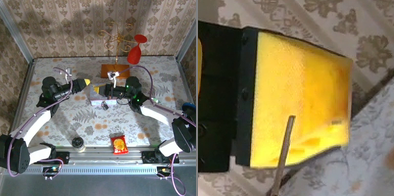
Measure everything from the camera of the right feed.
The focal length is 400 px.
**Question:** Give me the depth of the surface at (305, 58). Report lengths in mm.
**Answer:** Roughly 139 mm.

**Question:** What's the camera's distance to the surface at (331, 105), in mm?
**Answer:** 129 mm.

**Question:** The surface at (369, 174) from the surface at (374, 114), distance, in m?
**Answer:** It's about 0.116 m.

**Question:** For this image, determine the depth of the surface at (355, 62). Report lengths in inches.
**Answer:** Looks like 28.1 in.

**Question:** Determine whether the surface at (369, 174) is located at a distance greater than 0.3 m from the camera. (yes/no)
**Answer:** yes

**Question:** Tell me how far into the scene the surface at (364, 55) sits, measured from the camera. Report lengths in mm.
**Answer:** 714 mm or so.

